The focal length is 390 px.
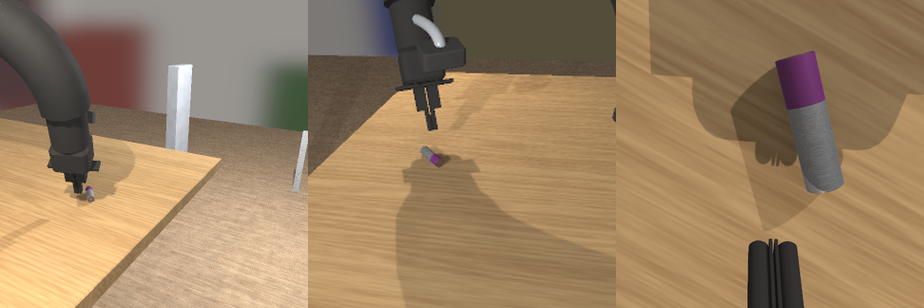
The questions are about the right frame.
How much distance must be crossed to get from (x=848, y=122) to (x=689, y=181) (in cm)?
6.7

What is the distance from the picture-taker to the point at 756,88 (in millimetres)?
150

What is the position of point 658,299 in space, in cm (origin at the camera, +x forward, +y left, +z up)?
(17.1, 4.9, -6.4)

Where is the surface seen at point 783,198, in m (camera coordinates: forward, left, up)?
(0.160, -0.005, -0.018)

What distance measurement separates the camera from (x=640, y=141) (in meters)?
0.154

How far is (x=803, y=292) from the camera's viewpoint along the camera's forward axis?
6.71 inches

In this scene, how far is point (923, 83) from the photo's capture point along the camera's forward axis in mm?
150

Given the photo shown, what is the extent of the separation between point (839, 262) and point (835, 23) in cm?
9.5

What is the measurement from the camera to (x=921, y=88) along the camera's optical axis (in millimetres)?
151

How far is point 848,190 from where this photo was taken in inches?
6.29

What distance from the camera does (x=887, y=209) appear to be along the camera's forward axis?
0.531 ft

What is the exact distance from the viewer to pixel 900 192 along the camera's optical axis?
0.160m

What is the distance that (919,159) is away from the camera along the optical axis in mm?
157

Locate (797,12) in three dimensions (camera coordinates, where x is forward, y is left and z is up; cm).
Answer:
(14.4, -1.0, 5.1)

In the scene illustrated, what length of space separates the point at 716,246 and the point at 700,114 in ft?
0.184
